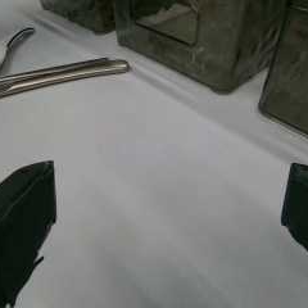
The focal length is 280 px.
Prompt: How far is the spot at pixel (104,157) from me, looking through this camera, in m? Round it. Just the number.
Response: 0.19

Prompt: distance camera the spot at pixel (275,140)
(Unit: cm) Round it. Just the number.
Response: 19

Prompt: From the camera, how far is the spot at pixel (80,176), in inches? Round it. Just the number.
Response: 7

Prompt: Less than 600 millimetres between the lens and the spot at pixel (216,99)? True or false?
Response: True

